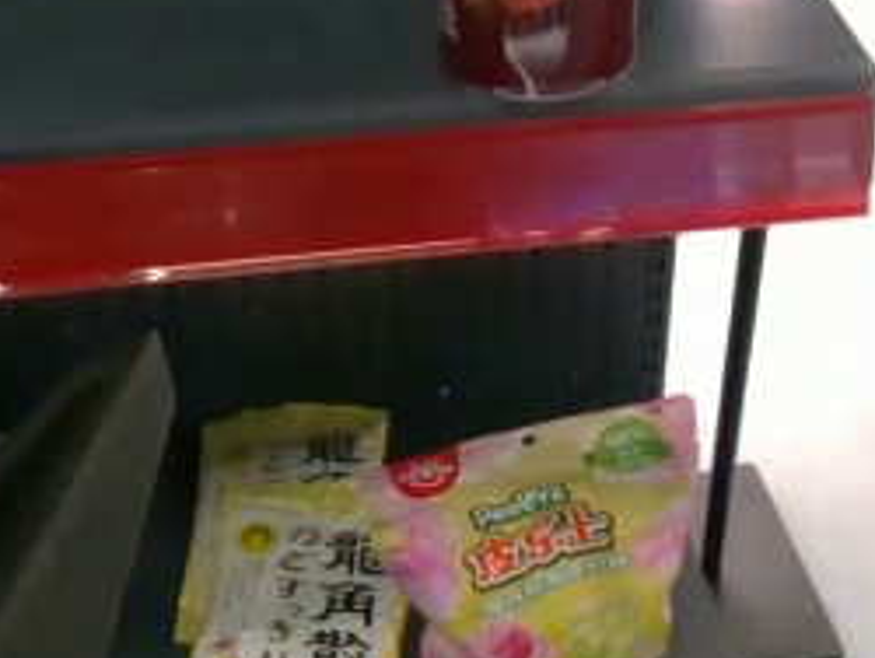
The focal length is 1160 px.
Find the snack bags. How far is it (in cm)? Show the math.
Location: (449, 572)
Edge pixels: (413, 608), (688, 540)
Span in pixels = √((688 - 413)² + (608 - 540)²) = 283 px
Physical span ≈ 15.4 cm
Distance = focal length × physical span / span in pixels = 1160 × 15.4 / 283 = 63.1 cm
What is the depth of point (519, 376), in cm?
87.2
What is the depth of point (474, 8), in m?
0.35
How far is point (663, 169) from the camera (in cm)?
37.5
